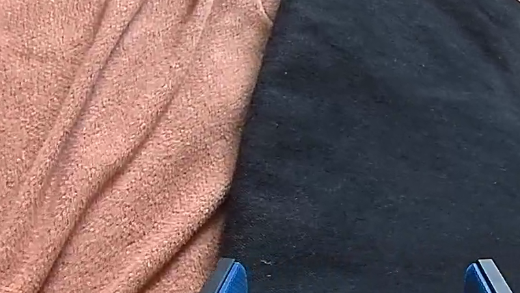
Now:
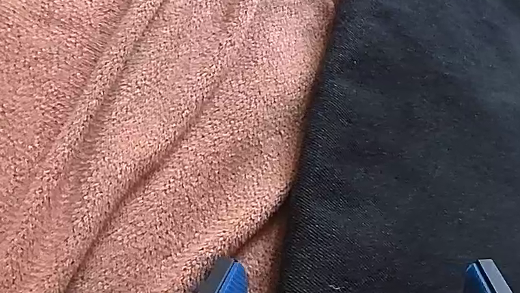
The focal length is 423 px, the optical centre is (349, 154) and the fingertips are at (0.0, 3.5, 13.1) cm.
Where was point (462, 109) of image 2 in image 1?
[390, 106]
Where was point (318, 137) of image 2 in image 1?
[251, 138]
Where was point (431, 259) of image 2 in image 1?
[358, 239]
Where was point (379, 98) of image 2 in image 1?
[308, 101]
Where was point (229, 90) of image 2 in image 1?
[180, 104]
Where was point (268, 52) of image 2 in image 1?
[212, 70]
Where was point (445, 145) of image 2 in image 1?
[373, 138]
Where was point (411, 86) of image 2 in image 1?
[340, 89]
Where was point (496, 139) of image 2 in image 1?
[426, 130]
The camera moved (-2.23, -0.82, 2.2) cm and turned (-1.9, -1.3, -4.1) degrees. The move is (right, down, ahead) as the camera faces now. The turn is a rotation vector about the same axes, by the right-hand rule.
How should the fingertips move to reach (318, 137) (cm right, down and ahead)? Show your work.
In image 1: (251, 138)
Lens distortion: small
Corrected for the turn = (251, 138) rotated by (1.9, 1.3, 4.1) degrees = (263, 117)
Disparity in x = 263 − 318 = -55 px
Pixels from centre = 263 − 349 = -86 px
Depth = (focal length × move right − pixels from centre × move ahead) / disparity = (423 × (-2.23) − (-86) × 2.2) / (-55) = (-943.29 − (-189.2)) / (-55) = -754.09 / (-55) = 13.7 cm
Right of the camera = (x − centre x) × depth / focal length = (318 − 349) × 13.7 / 423 = -1.0 cm
Down from the camera = (y − centre y) × depth / focal length = (137 − 154) × 13.7 / 423 = -0.6 cm
From the fingertips = (right, down, depth) − fingertips = (-1.0, -0.6, 13.7) − (0.0, 3.5, 13.1) = (-1.0, -4.1, 0.6) cm
Is that point where the fingertips would close? no
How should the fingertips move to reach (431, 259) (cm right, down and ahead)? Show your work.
In image 1: (358, 239)
Lens distortion: small
Corrected for the turn = (358, 239) rotated by (1.9, 1.3, 4.1) degrees = (362, 225)
Disparity in x = 362 − 431 = -69 px
Pixels from centre = 362 − 349 = 13 px
Depth = (focal length × move right − pixels from centre × move ahead) / disparity = (423 × (-2.23) − 13 × 2.2) / (-69) = (-943.29 − 28.6) / (-69) = -971.89 / (-69) = 14.1 cm
Right of the camera = (x − centre x) × depth / focal length = (431 − 349) × 14.1 / 423 = 2.7 cm
Down from the camera = (y − centre y) × depth / focal length = (259 − 154) × 14.1 / 423 = 3.5 cm
From the fingertips = (right, down, depth) − fingertips = (2.7, 3.5, 14.1) − (0.0, 3.5, 13.1) = (2.7, 0.0, 1.0) cm
Is that point where the fingertips would close? maybe
